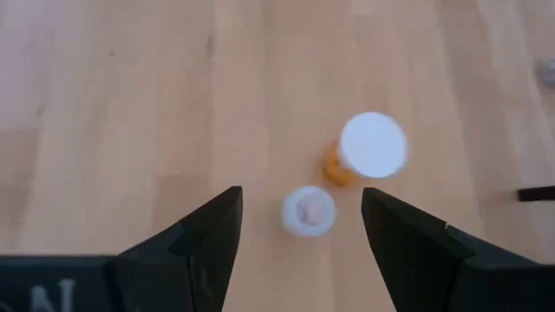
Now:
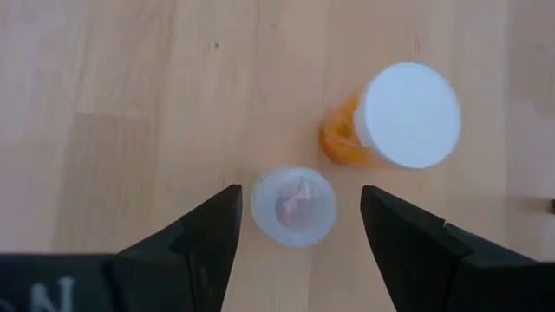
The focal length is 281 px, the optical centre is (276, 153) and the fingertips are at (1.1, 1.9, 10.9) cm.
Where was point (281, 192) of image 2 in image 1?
[299, 202]
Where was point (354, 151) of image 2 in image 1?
[343, 173]
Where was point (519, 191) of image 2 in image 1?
[487, 188]
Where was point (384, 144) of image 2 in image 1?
[358, 165]
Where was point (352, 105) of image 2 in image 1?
[336, 143]
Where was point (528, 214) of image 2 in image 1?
[501, 204]
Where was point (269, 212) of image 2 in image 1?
[293, 216]
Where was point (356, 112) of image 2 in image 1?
[338, 147]
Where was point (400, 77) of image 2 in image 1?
[361, 123]
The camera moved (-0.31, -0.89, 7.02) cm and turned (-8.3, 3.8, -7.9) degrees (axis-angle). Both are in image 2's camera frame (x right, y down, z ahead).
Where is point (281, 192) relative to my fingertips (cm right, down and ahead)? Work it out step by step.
Same point in image 1: (299, 202)
Lens distortion: small
Without the rotation = (299, 202) rotated by (8.3, -3.8, 7.9) degrees = (276, 162)
Shift in y = 162 - 192 = -30 px
Pixels from centre = 162 - 153 = 9 px
Depth = (focal length * move down - pixels from centre * move ahead) / shift = (281 * (-0.89) - 9 * 7.02) / (-30) = (-250.09 - 63.18) / (-30) = -313.27 / (-30) = 10.4 cm
Right of the camera = (x - centre x) * depth / focal length = (281 - 276) * 10.4 / 281 = 0.2 cm
Down from the camera = (y - centre y) * depth / focal length = (192 - 153) * 10.4 / 281 = 1.4 cm
Offset = (right, down, depth) - fingertips = (0.2, 1.4, 10.4) - (1.1, 1.9, 10.9) = (-0.9, -0.5, -0.5) cm
Between the fingers? yes
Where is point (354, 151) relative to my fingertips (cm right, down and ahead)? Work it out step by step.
Same point in image 1: (343, 173)
Lens distortion: small
Without the rotation = (343, 173) rotated by (8.3, -3.8, 7.9) degrees = (323, 140)
Shift in x = 323 - 354 = -31 px
Pixels from centre = 323 - 276 = 47 px
Depth = (focal length * move right - pixels from centre * move ahead) / shift = (281 * (-0.31) - 47 * 7.02) / (-31) = (-87.11 - 329.94) / (-31) = -417.05 / (-31) = 13.5 cm
Right of the camera = (x - centre x) * depth / focal length = (354 - 276) * 13.5 / 281 = 3.7 cm
Down from the camera = (y - centre y) * depth / focal length = (151 - 153) * 13.5 / 281 = -0.1 cm
Offset = (right, down, depth) - fingertips = (3.7, -0.1, 13.5) - (1.1, 1.9, 10.9) = (2.6, -2.0, 2.6) cm
Between the fingers? no
